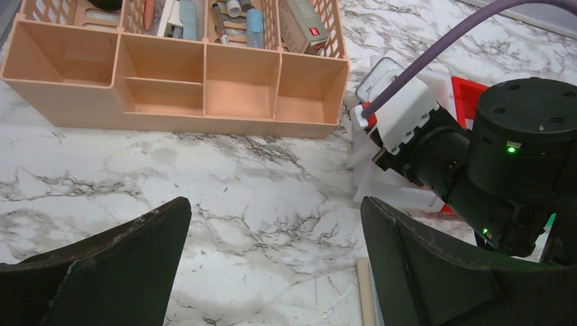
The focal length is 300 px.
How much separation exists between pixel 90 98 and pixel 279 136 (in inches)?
8.26

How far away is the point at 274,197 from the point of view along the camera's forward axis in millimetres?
361

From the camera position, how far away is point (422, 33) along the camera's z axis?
0.533 m

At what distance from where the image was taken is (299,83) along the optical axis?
0.382 metres

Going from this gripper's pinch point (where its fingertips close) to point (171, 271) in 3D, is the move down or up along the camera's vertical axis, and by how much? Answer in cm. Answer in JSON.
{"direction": "down", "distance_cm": 2.5}

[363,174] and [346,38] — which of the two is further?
[346,38]

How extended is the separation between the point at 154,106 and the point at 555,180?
1.222 ft

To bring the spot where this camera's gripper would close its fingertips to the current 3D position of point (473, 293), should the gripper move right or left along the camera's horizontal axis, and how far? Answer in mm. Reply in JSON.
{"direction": "right", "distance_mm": 45}

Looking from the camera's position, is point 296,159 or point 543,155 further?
point 296,159

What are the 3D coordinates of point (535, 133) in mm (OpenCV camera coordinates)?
(135, -18, 162)

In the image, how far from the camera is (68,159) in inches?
12.40

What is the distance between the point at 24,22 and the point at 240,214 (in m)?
0.271

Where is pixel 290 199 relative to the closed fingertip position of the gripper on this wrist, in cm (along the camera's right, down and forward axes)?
(0.7, 2.2, 21.7)

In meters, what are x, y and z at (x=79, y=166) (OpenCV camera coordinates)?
(-0.229, 0.000, 0.316)

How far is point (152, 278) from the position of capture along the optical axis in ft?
0.345

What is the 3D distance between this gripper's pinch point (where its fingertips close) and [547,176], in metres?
0.168

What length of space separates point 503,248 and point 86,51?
1.393ft

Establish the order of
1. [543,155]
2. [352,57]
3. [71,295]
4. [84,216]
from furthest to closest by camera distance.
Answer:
[352,57], [84,216], [543,155], [71,295]

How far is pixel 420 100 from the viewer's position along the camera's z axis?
0.241 metres

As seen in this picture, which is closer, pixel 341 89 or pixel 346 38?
pixel 341 89

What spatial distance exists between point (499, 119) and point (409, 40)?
403mm

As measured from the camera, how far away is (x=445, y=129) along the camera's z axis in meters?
0.273

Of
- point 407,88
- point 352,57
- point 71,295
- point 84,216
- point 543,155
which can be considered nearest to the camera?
point 71,295

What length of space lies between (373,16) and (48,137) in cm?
50.9

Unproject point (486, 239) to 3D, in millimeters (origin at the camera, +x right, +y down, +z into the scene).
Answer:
(156, 58, 233)

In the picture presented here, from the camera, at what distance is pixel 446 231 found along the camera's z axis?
409 mm

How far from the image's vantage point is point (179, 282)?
30.5 cm
